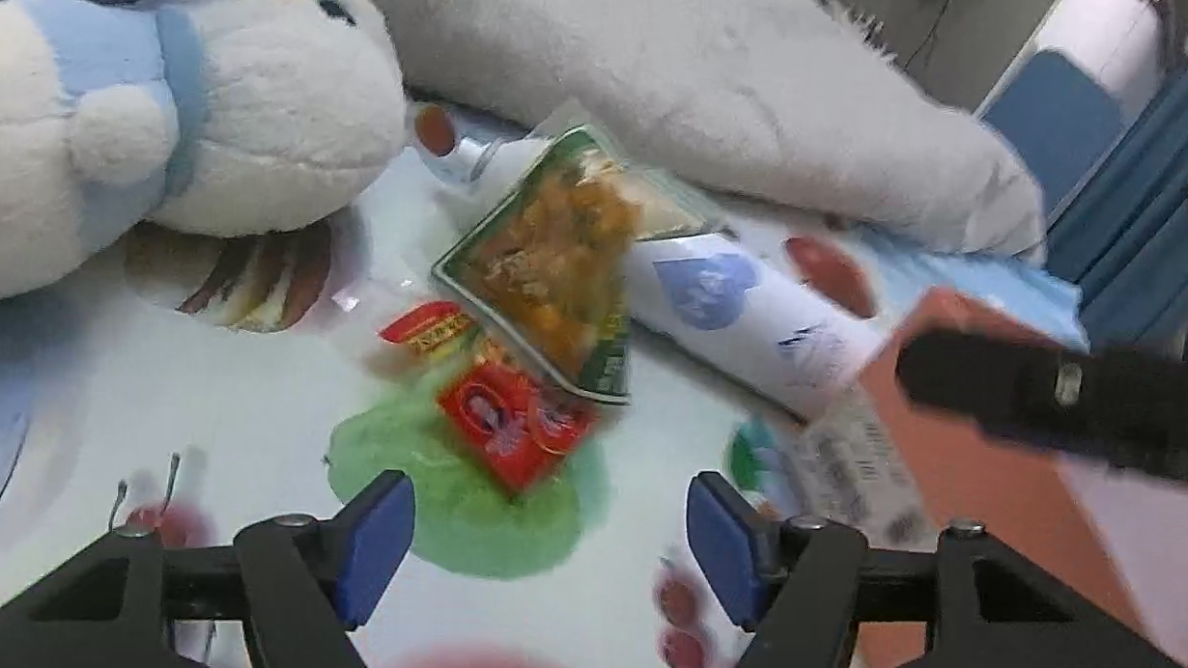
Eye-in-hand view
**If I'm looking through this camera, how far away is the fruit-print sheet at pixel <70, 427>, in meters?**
0.187 m

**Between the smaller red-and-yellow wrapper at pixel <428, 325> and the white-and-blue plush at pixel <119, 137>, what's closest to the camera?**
the white-and-blue plush

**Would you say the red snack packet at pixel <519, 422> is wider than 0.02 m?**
yes

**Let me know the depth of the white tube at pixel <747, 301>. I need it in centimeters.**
33.2 cm

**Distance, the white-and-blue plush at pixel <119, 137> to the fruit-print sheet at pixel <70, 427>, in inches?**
3.6 in

